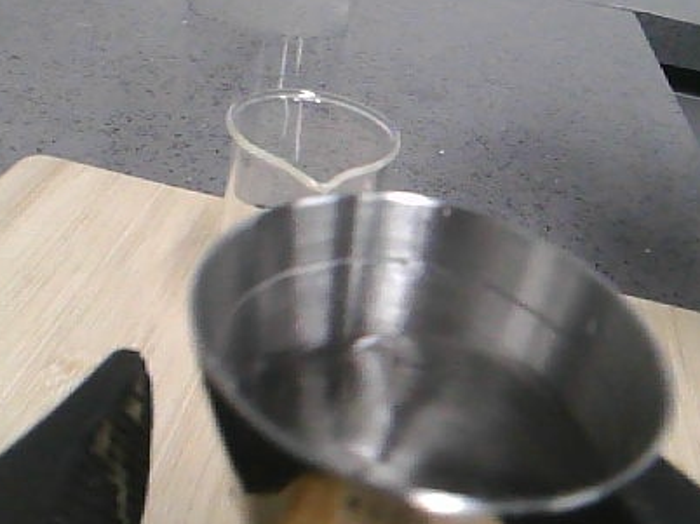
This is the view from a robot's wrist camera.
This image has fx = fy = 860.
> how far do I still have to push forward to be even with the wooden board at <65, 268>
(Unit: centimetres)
About 13.5 cm
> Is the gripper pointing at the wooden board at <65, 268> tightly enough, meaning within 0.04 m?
No
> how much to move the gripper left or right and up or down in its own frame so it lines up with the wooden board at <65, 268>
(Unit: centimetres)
Left by 7.9 cm / down by 4.7 cm
